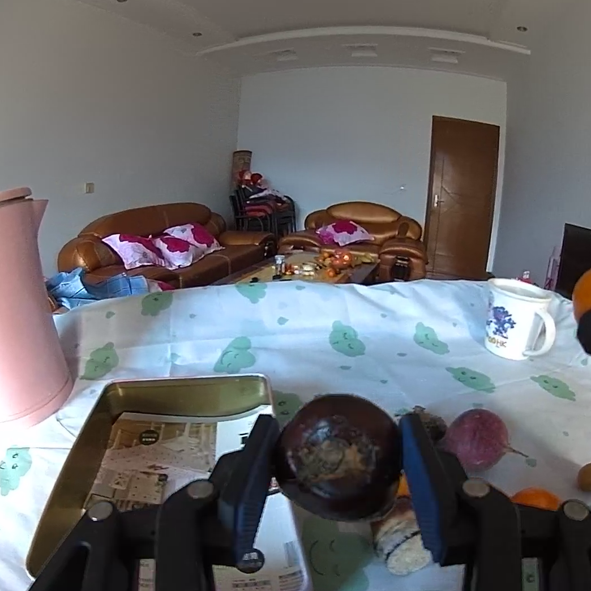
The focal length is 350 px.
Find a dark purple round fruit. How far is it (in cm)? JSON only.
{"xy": [338, 453], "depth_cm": 10.2}
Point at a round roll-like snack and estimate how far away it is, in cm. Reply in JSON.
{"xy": [402, 538], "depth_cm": 16.2}
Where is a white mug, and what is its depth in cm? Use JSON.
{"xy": [515, 320], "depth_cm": 42.2}
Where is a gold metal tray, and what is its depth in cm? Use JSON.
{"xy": [133, 396], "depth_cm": 26.8}
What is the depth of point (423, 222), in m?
4.138
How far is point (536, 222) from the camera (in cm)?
272.0
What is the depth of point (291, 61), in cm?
339.0
